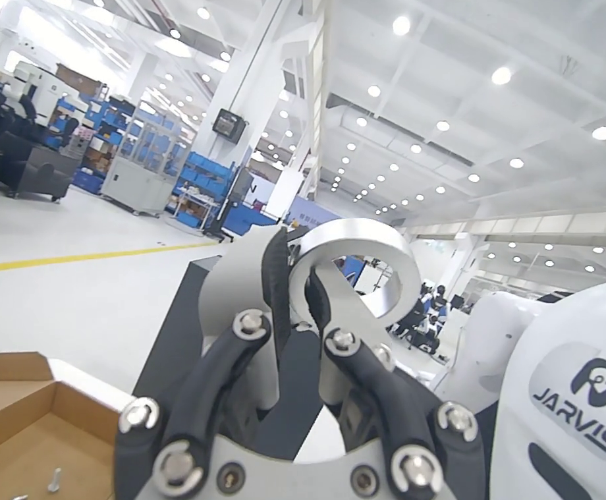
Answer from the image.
Please determine how far apart the point at (382, 352) and the point at (130, 122) are.
A: 87.1 ft
B: 44.1 ft
C: 22.3 ft
D: 11.3 ft
C

Please determine how far apart the point at (603, 392) and the point at (408, 440) are.
A: 1.0 ft
B: 0.7 ft
C: 1.4 ft
D: 2.0 ft
B

Please determine how far apart the point at (97, 226) and the point at (465, 182) are.
A: 13.1 ft
B: 24.3 ft
B

